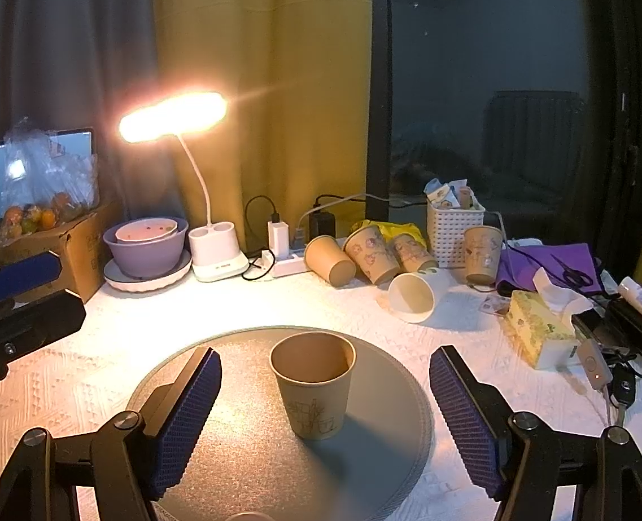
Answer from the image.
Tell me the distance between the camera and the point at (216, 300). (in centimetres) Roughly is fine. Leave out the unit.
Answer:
55
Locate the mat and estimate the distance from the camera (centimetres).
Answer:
(240, 458), 27 cm
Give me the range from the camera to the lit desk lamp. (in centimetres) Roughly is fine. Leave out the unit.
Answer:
43
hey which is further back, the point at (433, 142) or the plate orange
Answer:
Not found
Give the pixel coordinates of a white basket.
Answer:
(454, 233)
